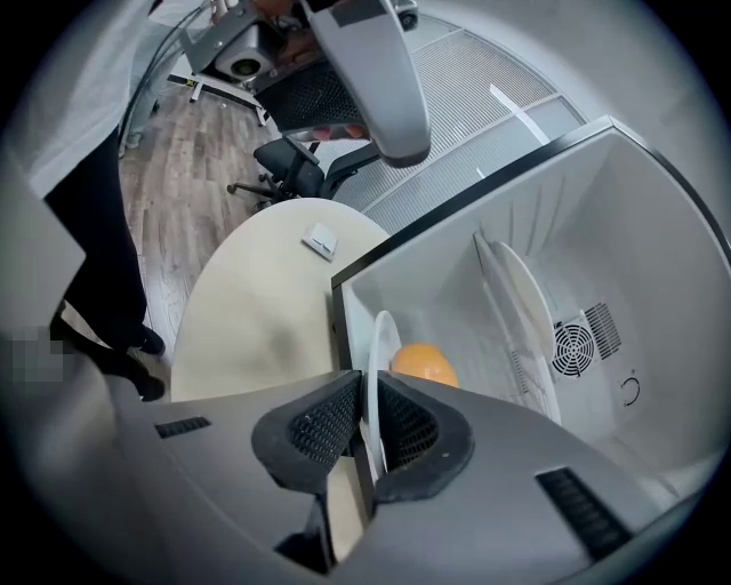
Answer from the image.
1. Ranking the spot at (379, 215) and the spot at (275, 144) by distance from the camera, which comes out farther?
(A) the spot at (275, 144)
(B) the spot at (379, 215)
(B) the spot at (379, 215)
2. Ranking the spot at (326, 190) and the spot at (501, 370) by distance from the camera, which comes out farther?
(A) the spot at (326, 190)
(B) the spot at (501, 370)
(A) the spot at (326, 190)
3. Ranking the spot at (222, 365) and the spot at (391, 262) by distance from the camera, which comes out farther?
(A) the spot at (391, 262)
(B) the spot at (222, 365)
(A) the spot at (391, 262)
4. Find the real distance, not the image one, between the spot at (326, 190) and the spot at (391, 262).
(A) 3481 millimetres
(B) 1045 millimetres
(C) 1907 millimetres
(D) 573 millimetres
(B) 1045 millimetres
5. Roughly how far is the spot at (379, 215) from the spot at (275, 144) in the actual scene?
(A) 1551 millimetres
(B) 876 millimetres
(B) 876 millimetres
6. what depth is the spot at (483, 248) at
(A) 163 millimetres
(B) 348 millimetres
(A) 163 millimetres
